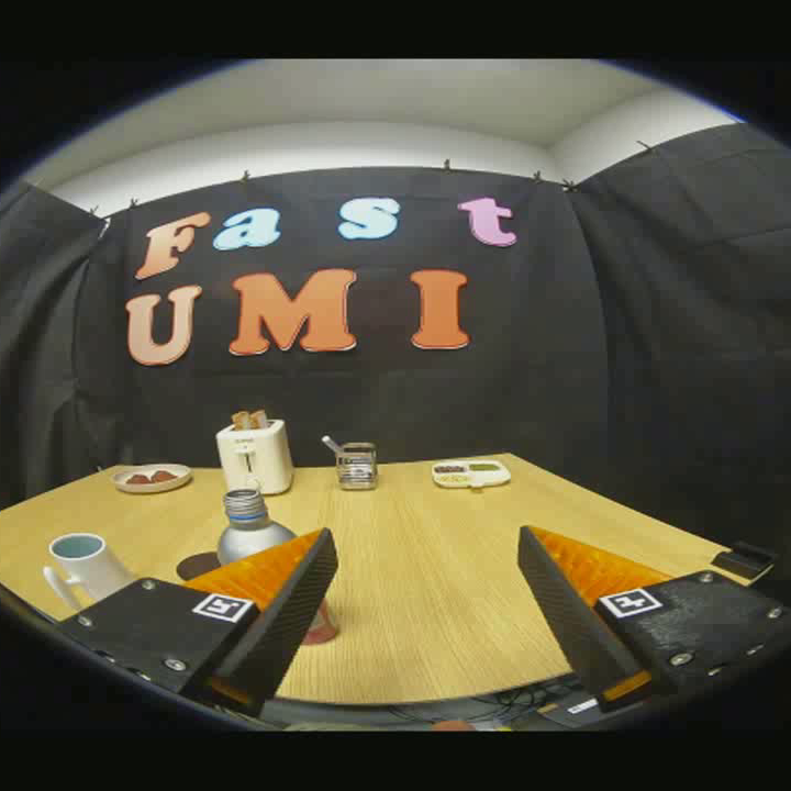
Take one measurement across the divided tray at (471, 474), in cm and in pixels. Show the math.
True size ≈ 16.5 cm
Edge pixels: (431, 474), (510, 474)
Size in pixels = 510 - 431 = 79 px
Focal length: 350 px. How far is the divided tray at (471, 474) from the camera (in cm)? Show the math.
Depth = focal length · true size / size in pixels = 350 · 16.5 / 79 = 73.1 cm
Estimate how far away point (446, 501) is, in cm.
61.2
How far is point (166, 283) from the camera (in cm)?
87.3
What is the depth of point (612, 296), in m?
0.93
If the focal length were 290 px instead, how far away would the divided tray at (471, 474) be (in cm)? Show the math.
Depth = focal length · true size / size in pixels = 290 · 16.5 / 79 = 60.6 cm
